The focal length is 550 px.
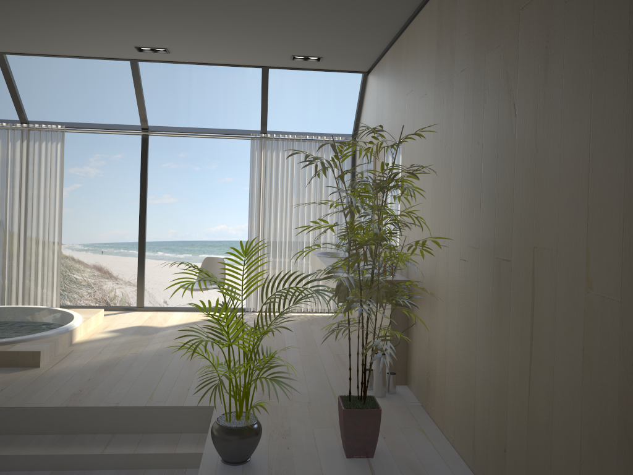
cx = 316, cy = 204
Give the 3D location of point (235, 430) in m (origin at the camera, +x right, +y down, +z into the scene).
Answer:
(-0.40, 1.10, 2.67)

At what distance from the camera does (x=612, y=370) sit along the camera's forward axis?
1.67m

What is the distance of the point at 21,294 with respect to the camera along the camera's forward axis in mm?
6172

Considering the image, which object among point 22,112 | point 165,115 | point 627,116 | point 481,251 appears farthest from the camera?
point 165,115

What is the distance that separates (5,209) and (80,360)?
2.68m

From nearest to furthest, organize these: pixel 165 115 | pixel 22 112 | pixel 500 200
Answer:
pixel 500 200, pixel 22 112, pixel 165 115

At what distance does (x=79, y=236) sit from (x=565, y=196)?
1541 cm

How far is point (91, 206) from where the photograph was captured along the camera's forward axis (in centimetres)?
1551

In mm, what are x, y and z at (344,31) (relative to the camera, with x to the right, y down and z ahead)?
(234, -1444, 4560)

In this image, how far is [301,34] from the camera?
4679 mm

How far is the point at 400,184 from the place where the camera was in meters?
2.76

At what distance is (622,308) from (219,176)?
50.8 ft

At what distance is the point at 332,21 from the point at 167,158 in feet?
42.0

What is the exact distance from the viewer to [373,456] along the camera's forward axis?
285cm

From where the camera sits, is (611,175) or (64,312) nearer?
(611,175)

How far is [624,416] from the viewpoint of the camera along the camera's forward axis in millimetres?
1612

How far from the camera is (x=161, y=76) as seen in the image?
53.2 ft

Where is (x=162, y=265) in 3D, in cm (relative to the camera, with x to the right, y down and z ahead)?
(-459, 181, 1628)

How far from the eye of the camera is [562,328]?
6.42 feet

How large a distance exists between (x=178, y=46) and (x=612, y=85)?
14.0 feet

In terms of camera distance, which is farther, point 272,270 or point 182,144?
point 182,144

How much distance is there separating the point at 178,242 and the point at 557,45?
50.2ft
